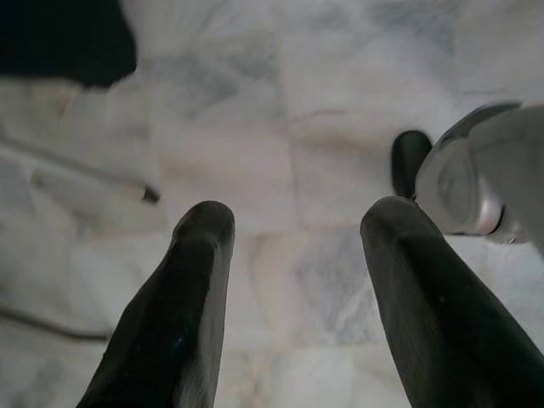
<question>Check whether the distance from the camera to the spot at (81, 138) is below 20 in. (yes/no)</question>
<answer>no</answer>
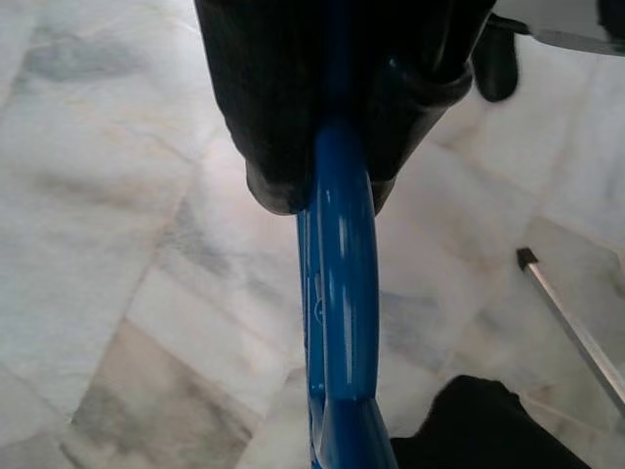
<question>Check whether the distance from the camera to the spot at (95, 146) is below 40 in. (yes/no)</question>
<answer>yes</answer>
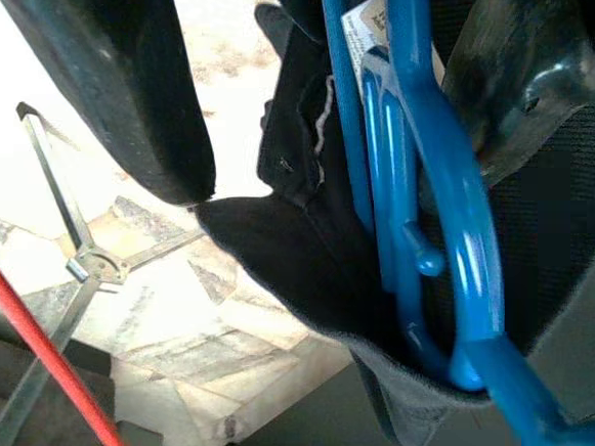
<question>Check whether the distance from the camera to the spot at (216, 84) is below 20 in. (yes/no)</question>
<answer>no</answer>
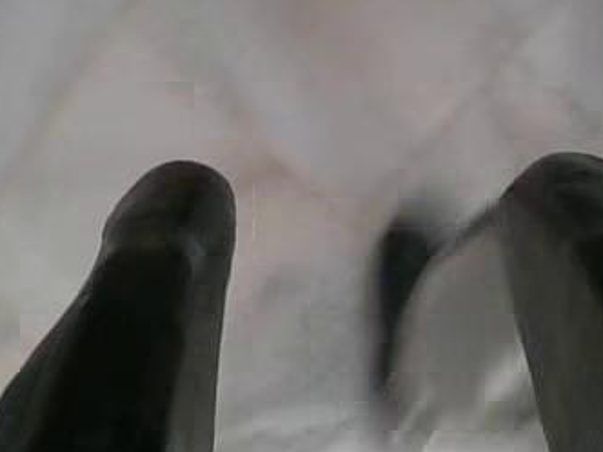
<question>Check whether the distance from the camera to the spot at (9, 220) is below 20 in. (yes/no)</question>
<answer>no</answer>
